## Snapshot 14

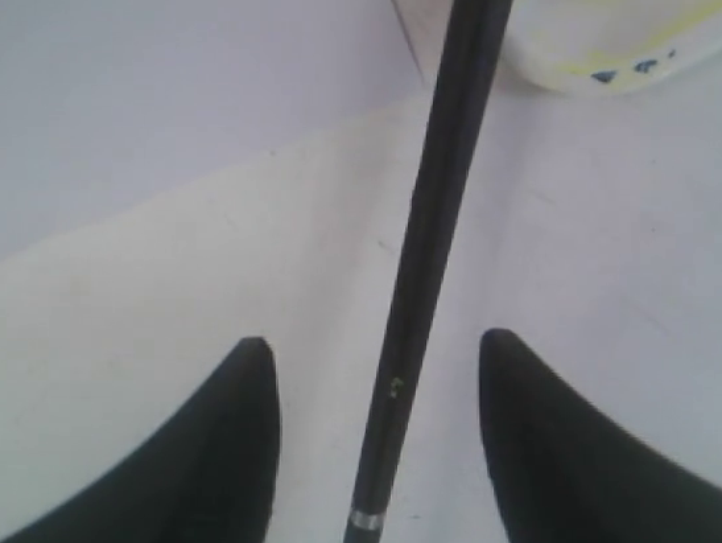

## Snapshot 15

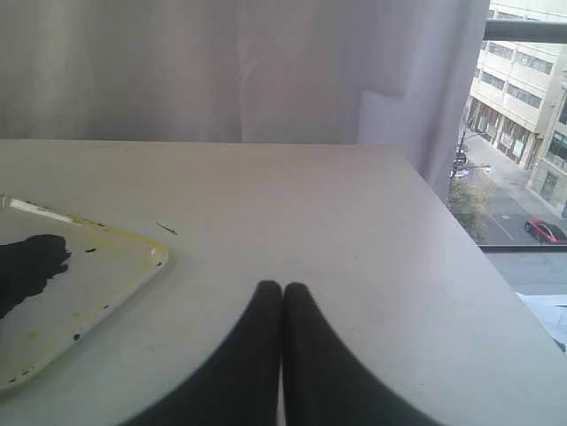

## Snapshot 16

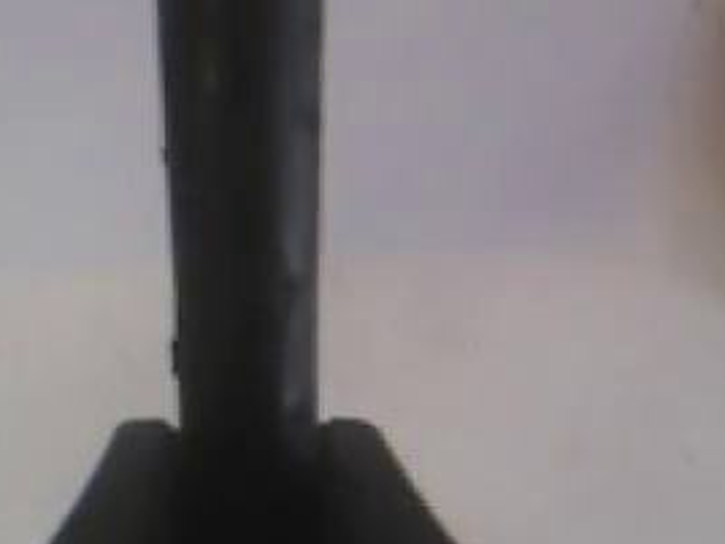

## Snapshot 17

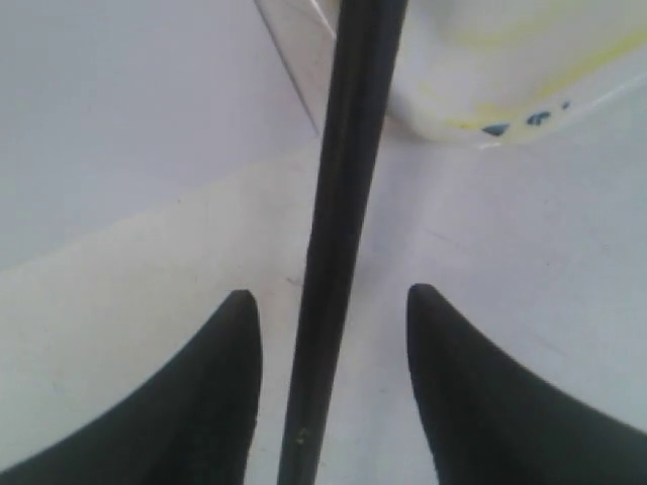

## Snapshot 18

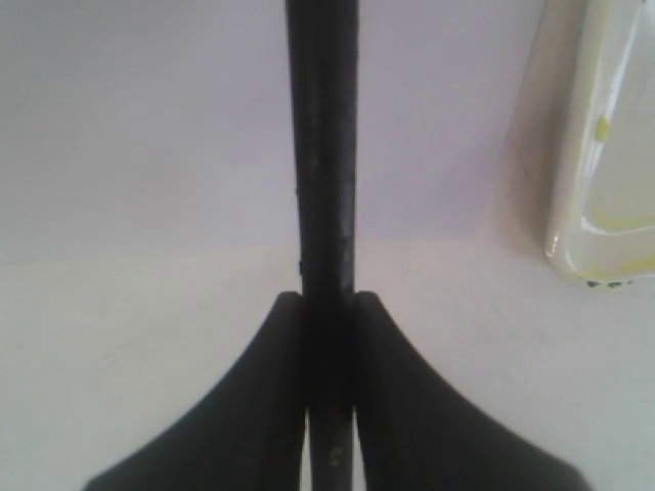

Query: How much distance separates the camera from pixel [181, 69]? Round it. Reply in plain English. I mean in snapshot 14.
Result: About 17 cm.
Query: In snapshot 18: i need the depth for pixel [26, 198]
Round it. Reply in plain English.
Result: That's 13 cm.
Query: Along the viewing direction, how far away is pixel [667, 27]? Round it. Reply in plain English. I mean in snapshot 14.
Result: The depth is 14 cm.
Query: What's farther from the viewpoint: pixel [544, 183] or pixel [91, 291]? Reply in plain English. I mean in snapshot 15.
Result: The more distant is pixel [544, 183].
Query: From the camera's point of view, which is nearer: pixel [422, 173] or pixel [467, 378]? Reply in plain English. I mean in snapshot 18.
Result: Pixel [422, 173].
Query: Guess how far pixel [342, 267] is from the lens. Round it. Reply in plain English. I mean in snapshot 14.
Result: Looks like 18 cm.
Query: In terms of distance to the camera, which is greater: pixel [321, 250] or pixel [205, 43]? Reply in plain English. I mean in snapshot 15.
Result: Pixel [205, 43], by depth.
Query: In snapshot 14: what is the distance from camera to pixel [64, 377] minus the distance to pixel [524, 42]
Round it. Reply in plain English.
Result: 7 cm more distance.
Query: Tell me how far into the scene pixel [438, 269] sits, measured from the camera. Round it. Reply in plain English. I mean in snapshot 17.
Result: Maybe 13 cm.
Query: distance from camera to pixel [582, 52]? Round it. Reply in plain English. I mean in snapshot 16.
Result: 15 cm, roughly.
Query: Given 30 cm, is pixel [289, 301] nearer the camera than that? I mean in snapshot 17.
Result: Yes
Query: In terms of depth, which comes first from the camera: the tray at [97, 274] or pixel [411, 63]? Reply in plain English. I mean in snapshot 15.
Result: The tray at [97, 274] is nearer.
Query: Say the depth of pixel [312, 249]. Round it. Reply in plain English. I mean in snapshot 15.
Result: Roughly 46 cm from the viewpoint.
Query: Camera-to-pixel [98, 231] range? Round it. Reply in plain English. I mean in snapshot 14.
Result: It's roughly 19 cm from the lens.
